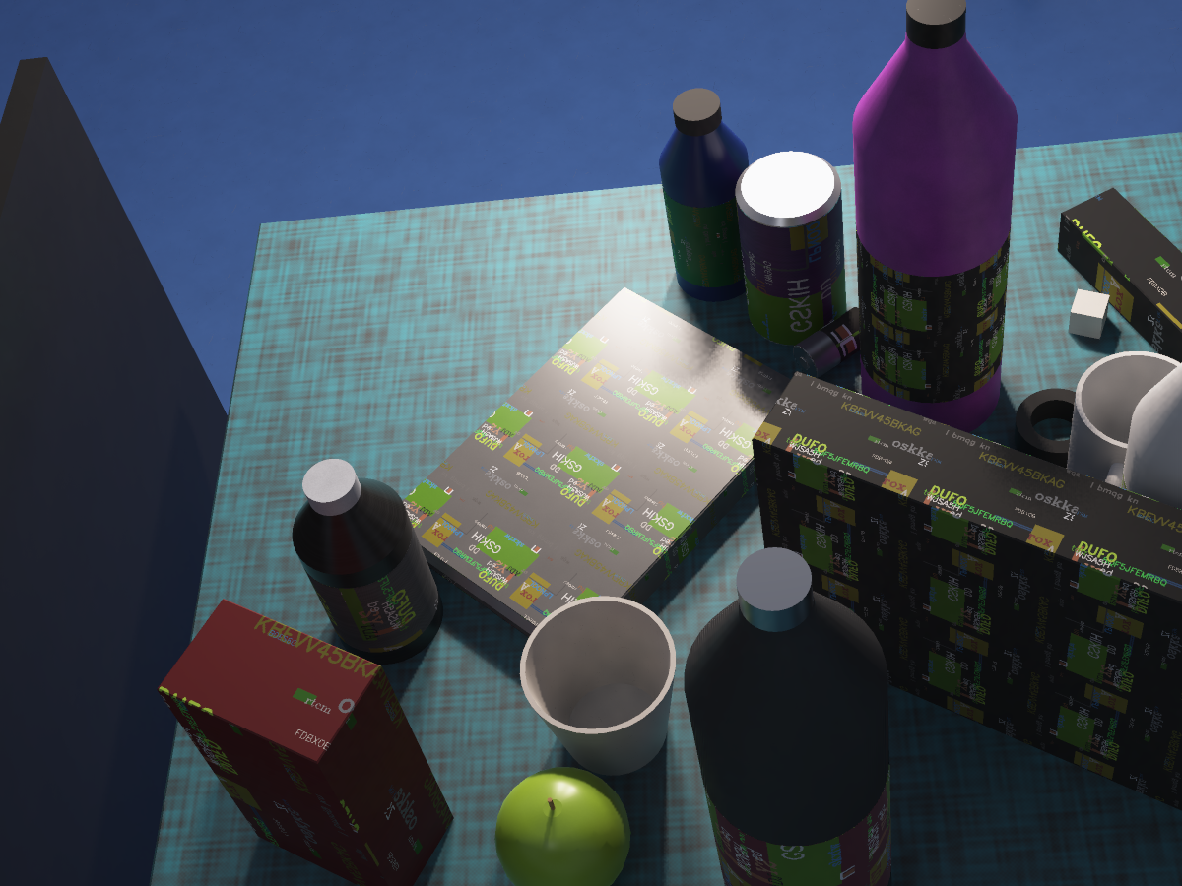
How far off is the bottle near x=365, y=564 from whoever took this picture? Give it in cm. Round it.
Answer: 99
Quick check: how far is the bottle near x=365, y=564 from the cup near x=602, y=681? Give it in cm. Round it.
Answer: 16
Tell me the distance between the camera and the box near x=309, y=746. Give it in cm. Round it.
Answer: 84
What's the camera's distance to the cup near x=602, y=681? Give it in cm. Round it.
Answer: 103
